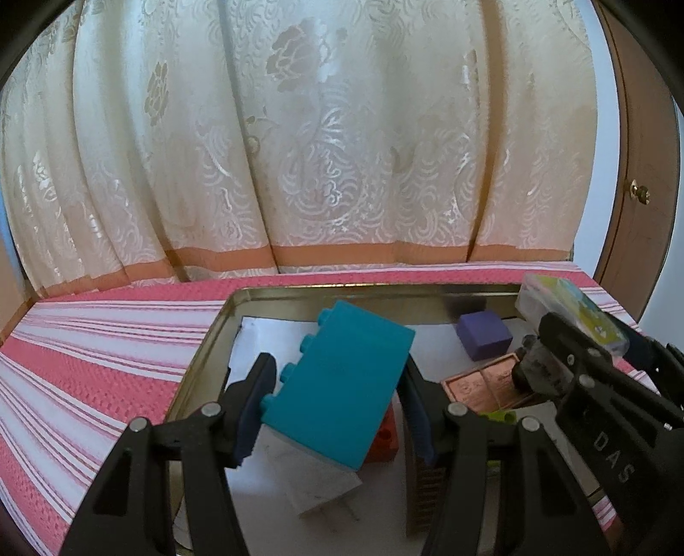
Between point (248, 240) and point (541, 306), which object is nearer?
point (541, 306)

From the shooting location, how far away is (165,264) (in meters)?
0.316

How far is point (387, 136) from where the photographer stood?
0.796ft

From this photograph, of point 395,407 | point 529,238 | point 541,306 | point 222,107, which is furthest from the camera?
point 529,238

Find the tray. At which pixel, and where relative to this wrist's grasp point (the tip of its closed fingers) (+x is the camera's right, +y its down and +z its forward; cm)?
(205, 342), offset (-8.6, -0.1, 2.9)

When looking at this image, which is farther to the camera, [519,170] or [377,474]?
[519,170]

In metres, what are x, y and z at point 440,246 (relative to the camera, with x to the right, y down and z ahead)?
(0.144, -0.062, 0.331)

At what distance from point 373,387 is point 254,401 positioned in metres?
0.044

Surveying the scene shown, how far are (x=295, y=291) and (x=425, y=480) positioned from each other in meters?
0.170

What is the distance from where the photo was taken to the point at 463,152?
0.249 metres

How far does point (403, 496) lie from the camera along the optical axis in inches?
4.35

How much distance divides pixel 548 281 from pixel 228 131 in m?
0.316

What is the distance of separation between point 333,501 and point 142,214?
0.368 m

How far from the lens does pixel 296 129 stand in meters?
0.238

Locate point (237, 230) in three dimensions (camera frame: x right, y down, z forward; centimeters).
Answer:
(-11.8, -7.5, 29.7)

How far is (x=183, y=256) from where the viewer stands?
0.336 metres

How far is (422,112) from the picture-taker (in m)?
0.233

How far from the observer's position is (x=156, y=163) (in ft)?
0.837
